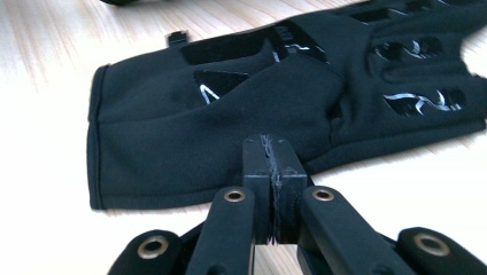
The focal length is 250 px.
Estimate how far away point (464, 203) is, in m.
0.11
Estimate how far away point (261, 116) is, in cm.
11.6
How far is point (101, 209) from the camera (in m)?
0.11
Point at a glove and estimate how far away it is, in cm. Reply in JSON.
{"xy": [346, 79], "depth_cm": 12.5}
